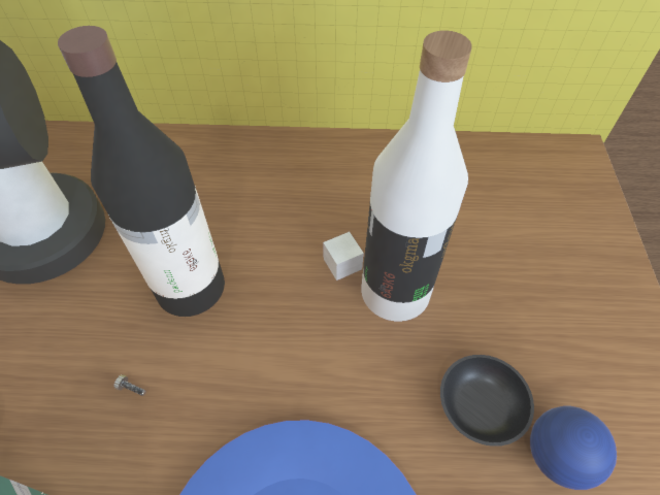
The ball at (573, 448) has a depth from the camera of 40.5 cm.
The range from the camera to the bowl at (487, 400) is 48.6 cm.
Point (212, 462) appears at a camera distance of 44.4 cm.
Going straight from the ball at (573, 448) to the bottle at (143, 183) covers 39.5 cm.
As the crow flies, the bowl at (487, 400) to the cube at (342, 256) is 20.3 cm.
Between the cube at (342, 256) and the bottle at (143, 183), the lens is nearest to the bottle.
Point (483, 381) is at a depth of 49.6 cm.
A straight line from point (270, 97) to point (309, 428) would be 42.6 cm long.
